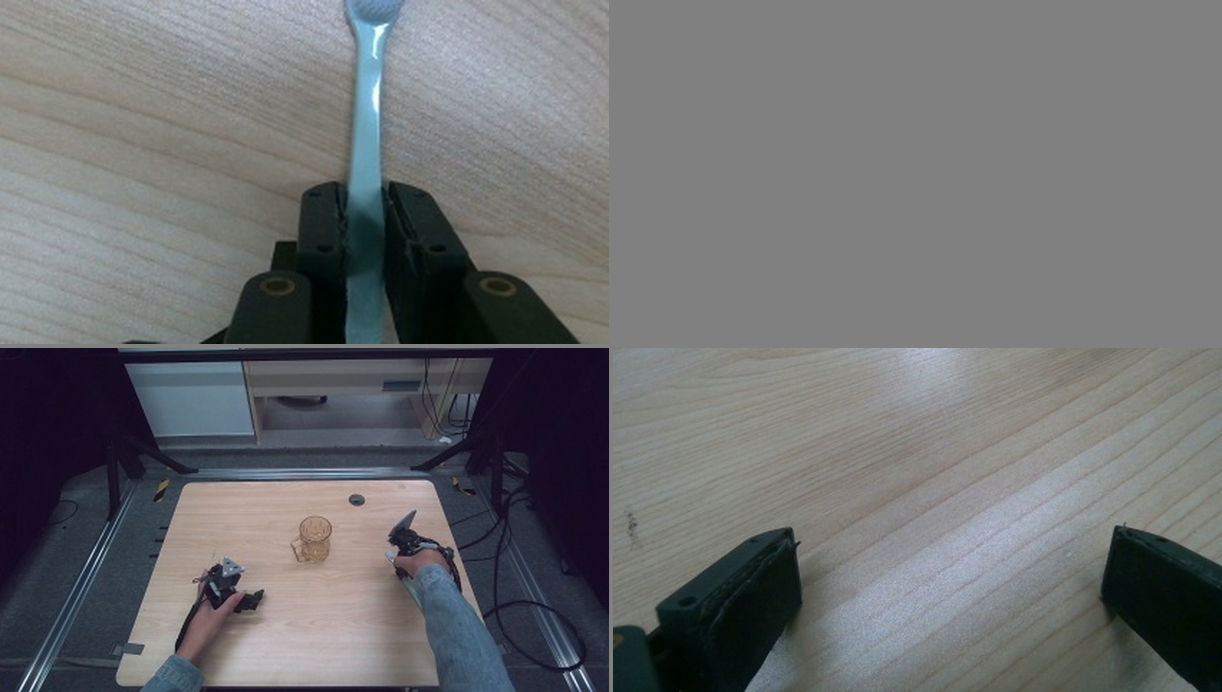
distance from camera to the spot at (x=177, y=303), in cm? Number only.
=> 11.5
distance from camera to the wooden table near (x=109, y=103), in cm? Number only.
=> 10.6
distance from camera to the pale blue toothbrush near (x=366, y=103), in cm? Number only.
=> 10.1
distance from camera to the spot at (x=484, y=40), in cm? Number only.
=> 10.0
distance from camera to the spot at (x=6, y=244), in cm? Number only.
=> 11.4
